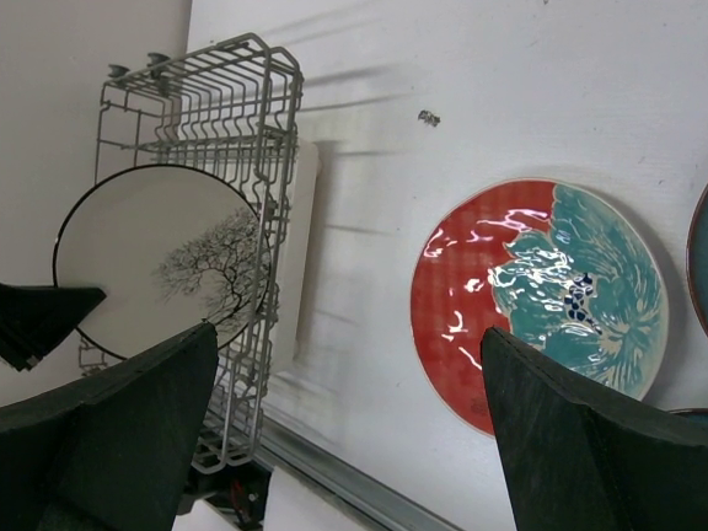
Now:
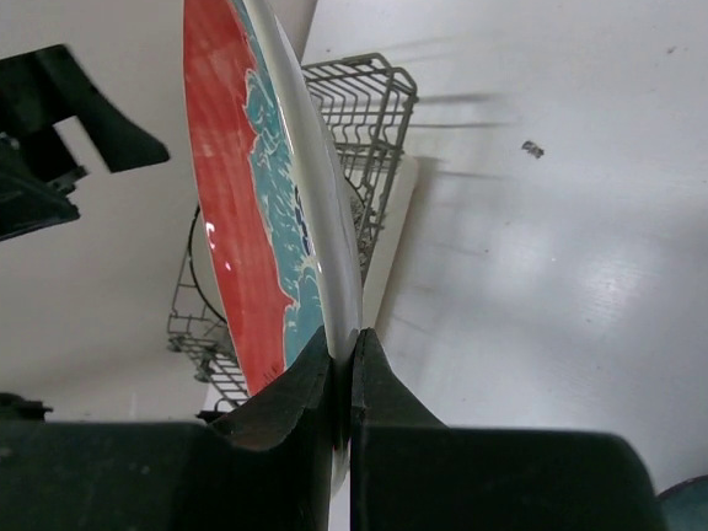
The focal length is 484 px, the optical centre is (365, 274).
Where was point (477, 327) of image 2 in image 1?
[399, 308]
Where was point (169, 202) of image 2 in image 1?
[58, 224]
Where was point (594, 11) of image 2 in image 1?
out of view
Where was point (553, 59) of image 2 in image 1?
[436, 23]
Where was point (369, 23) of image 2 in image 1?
[249, 8]
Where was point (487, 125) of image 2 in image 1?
[381, 100]
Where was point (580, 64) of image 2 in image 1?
[463, 25]
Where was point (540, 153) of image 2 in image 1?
[436, 121]
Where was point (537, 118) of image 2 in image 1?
[429, 86]
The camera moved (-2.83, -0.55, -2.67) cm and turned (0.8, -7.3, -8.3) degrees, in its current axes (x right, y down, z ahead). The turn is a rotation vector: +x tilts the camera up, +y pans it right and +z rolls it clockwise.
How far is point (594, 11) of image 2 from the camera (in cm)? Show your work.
Same point in image 1: out of view, so can't triangulate
Estimated depth ~ 47.2 cm
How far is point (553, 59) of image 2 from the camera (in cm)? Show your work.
Same point in image 1: (436, 23)
Lens distortion: small
Without the rotation = (436, 23) rotated by (-0.8, 7.3, 8.3) degrees = (536, 41)
Parallax in y = 41 - 59 = -18 px
Pixels from centre = 41 - 274 = -233 px
Depth = (focal length * move down - pixels from centre * move ahead) / parallax = (484 * (-0.55) - (-233) * (-2.67)) / (-18) = (-266.2 - 622.11) / (-18) = -888.31 / (-18) = 49.4 cm
